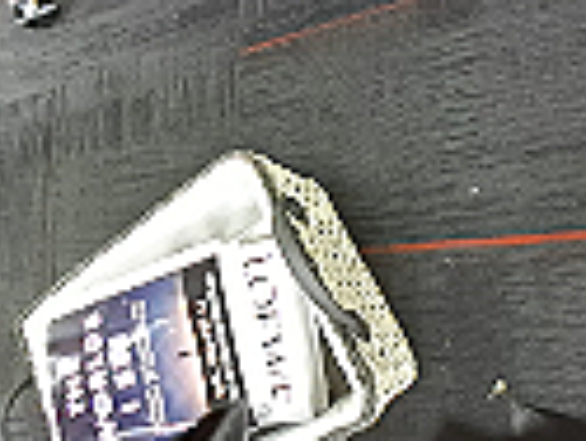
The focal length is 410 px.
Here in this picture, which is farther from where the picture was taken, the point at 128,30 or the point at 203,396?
the point at 128,30

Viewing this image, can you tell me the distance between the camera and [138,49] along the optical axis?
2.483 ft

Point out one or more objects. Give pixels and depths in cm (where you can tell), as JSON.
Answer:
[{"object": "basket", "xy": [339, 274], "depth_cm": 43.1}, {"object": "caster", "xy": [35, 11]}]

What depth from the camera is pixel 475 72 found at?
0.490 metres

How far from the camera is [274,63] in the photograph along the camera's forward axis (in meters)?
0.624

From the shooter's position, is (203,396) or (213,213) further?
(213,213)

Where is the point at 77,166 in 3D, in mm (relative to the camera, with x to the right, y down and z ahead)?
(-401, -100, 787)

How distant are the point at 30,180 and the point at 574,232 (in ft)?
3.046

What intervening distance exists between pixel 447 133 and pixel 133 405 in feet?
1.520

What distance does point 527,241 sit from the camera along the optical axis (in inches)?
17.36

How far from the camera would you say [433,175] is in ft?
1.632

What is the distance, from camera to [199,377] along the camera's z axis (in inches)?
15.16

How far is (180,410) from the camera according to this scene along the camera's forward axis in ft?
1.280

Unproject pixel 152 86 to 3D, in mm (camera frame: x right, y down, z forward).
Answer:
(-244, -233, 729)

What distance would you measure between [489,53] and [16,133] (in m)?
0.904

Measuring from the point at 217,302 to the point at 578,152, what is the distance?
413 millimetres

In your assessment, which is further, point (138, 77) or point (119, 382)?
point (138, 77)

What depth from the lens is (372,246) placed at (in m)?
0.520
